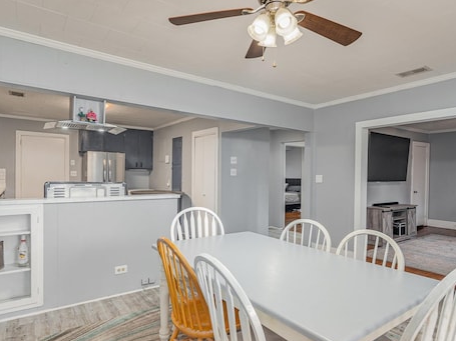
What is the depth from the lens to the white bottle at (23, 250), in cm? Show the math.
Edges: (22, 234), (22, 266)
Real size across the line of sight ≈ 28.4 cm
Size in the image = 266 − 234 = 32 px
Focal length ≈ 310 px
Depth = focal length × real size ÷ size in the image = 310 × 28.4 ÷ 32 = 275.1 cm
